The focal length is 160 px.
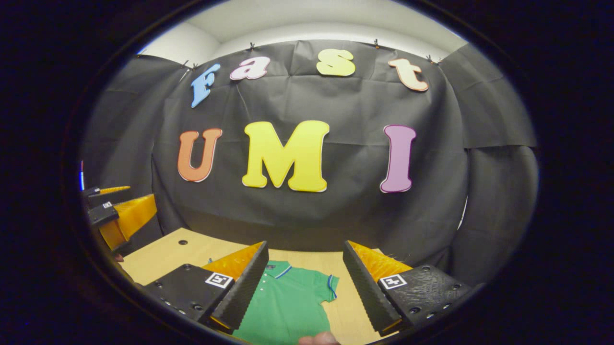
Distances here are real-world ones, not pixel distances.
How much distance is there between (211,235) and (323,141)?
77.6 centimetres

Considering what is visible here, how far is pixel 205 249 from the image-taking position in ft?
1.69

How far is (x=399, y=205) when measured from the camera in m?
0.57

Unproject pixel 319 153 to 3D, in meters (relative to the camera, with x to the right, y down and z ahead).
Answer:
(0.042, -0.100, 0.581)

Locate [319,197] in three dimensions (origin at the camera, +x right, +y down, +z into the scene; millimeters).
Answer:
(43, 91, 587)

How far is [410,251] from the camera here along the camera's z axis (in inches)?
21.44

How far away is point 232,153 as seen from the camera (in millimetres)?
611

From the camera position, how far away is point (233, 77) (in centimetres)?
63.1

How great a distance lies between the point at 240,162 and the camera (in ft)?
1.99

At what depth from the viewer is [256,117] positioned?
0.61m

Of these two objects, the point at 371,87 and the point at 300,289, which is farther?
the point at 371,87

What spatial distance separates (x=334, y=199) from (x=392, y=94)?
2.081 feet

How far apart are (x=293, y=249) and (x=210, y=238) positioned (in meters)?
0.45

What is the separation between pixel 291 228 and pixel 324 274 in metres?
0.26

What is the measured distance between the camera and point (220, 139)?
616mm

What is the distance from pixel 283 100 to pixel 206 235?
0.88 m

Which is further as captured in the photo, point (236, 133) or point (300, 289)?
point (236, 133)

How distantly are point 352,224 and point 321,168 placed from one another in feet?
0.98

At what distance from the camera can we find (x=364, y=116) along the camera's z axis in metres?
0.58

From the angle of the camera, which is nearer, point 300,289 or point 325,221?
point 300,289

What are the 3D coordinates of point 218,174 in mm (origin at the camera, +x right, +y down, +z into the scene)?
(-401, -10, 608)
